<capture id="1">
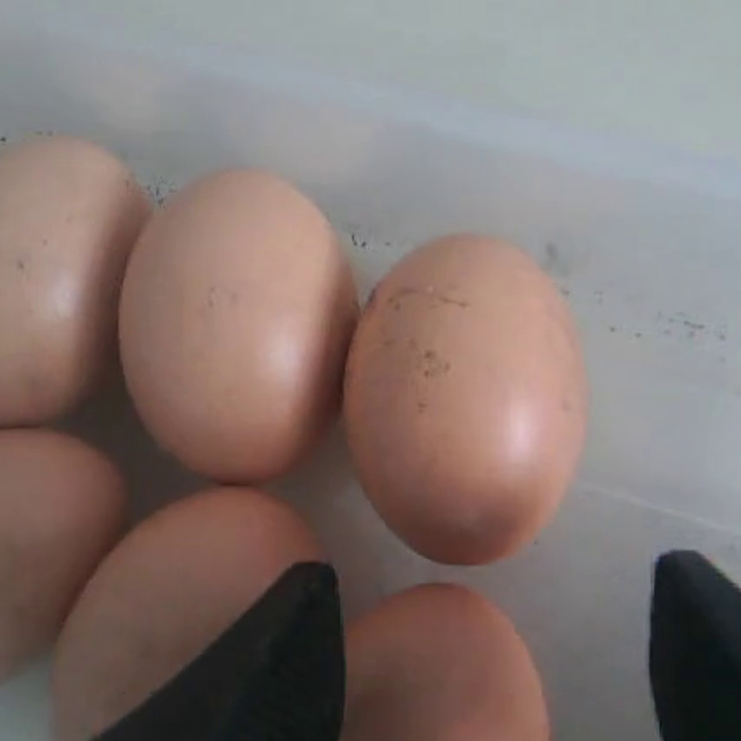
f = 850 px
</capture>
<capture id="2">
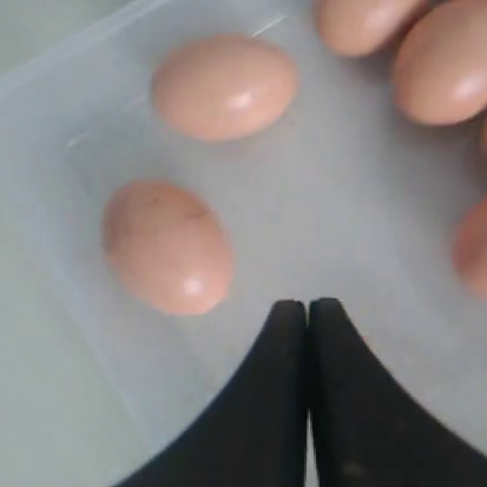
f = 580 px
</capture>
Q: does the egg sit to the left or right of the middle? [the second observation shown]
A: Left
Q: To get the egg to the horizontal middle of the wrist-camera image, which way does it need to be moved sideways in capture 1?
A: Right
